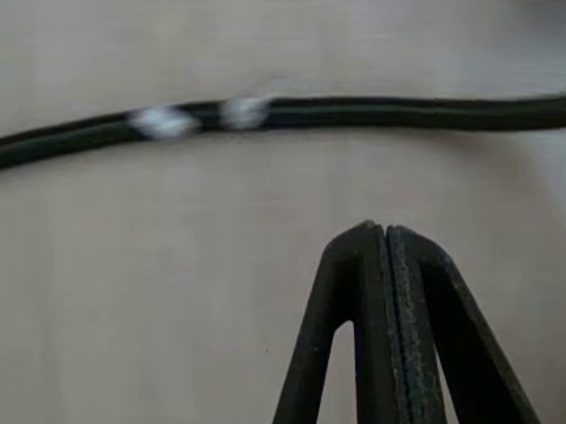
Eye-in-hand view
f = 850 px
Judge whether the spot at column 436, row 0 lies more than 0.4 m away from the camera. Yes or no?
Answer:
Yes.
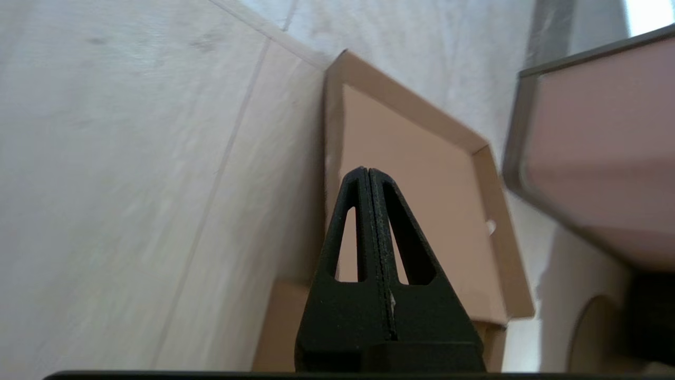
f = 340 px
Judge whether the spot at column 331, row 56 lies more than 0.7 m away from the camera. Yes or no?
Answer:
No.
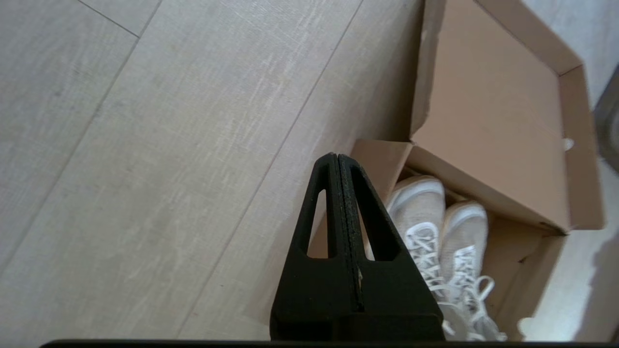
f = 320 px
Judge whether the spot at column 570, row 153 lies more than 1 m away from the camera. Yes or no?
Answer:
No.
